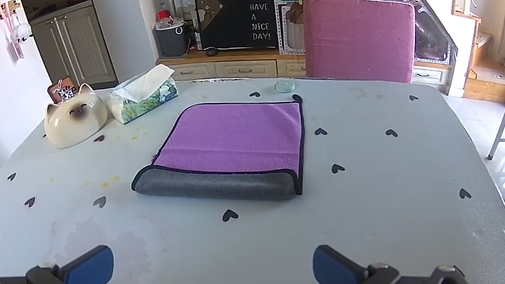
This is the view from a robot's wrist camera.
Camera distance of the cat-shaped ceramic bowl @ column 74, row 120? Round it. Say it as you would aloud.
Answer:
Seventy-one centimetres.
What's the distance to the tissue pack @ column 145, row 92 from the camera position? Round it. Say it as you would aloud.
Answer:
Seventy-seven centimetres.
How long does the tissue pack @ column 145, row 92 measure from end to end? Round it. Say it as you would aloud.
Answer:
Eighteen centimetres.
